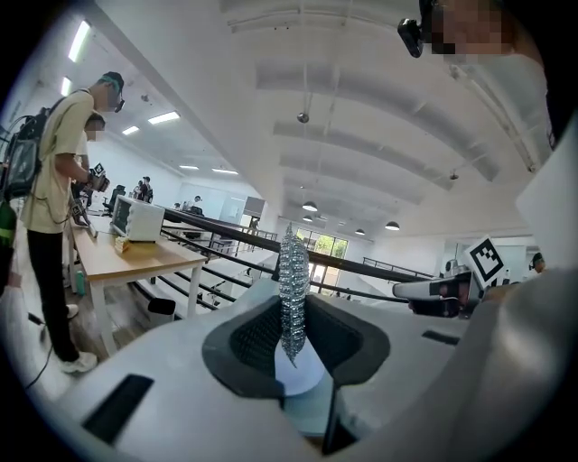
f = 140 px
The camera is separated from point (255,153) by 318 cm.
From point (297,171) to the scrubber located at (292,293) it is 570 cm.
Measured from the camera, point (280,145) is 407 cm away.
